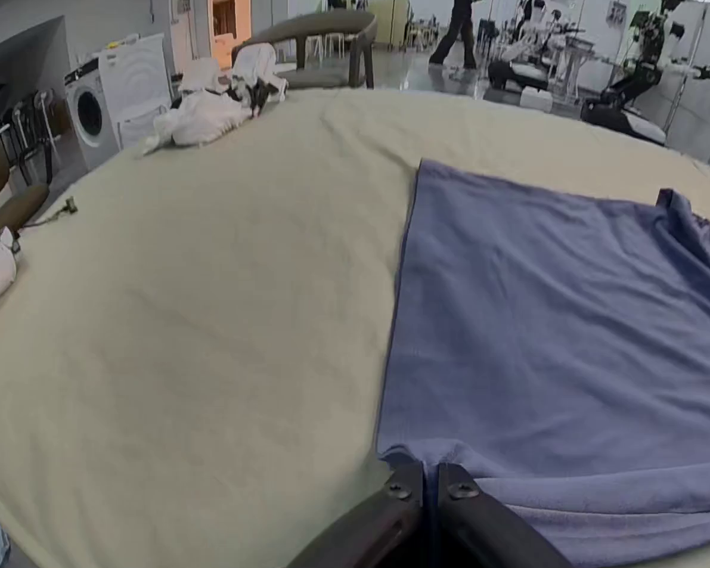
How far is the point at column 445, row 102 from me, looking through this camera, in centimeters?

Depth: 79.8 centimeters.

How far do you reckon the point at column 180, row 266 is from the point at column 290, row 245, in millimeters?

Approximately 121 millimeters.

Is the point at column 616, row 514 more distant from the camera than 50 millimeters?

Yes.

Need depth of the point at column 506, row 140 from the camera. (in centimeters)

57.2 centimeters.

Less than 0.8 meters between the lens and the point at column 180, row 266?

Yes.

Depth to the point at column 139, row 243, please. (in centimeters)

Roughly 38.0 centimeters from the viewpoint.

